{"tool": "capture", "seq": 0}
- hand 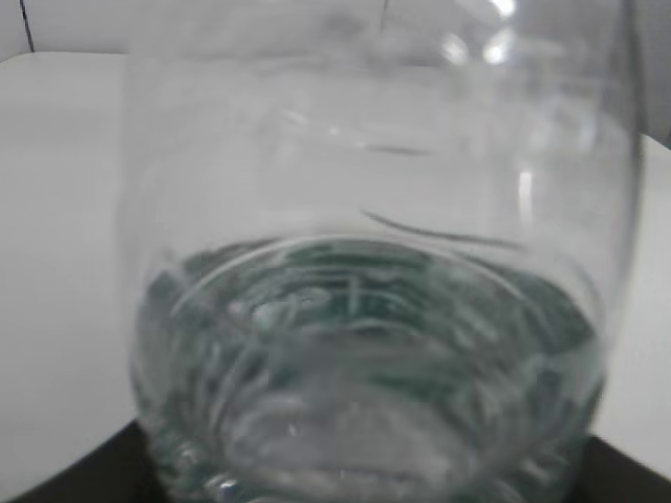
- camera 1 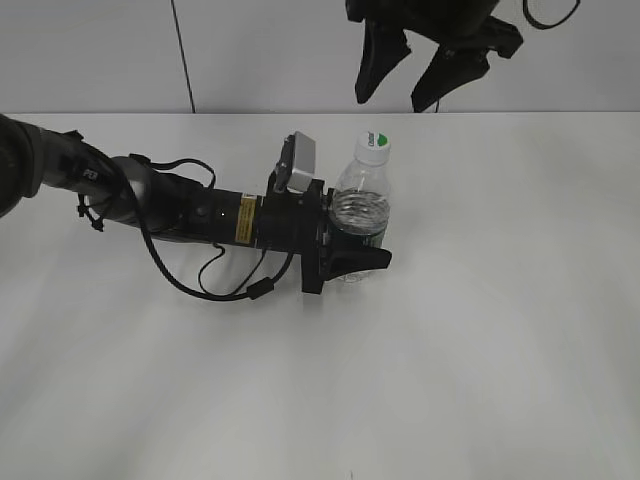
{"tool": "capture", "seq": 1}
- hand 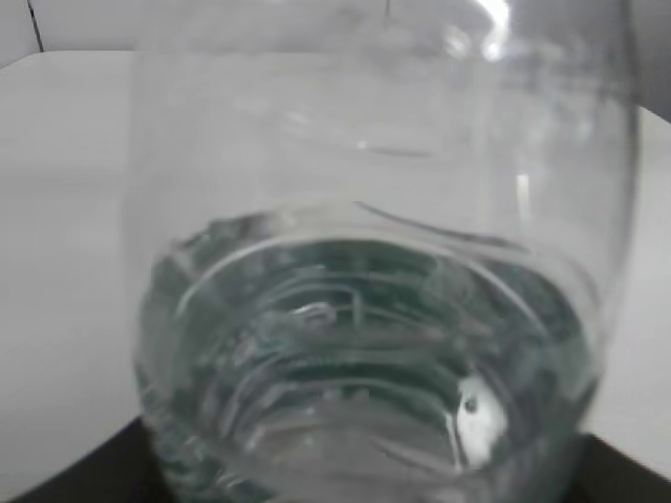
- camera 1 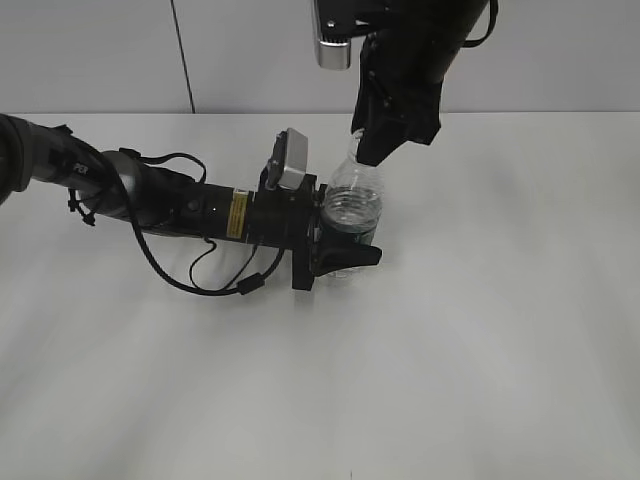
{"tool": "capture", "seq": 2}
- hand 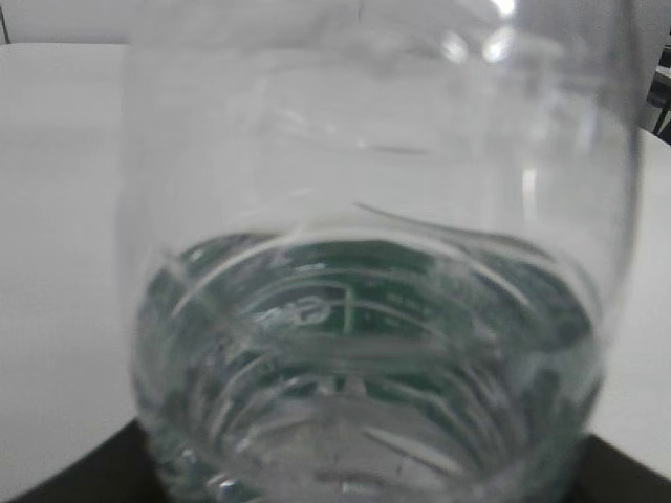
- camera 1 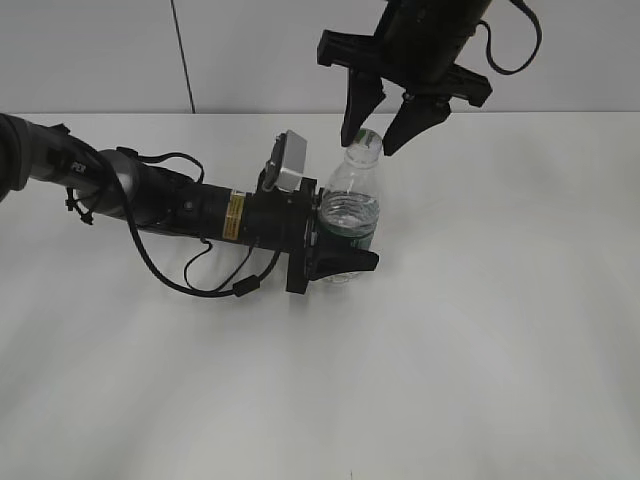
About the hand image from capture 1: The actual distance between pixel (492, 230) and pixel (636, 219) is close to 4 inches.
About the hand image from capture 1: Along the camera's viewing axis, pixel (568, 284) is 10 inches out.
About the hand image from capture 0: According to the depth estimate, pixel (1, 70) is 20 inches from the camera.
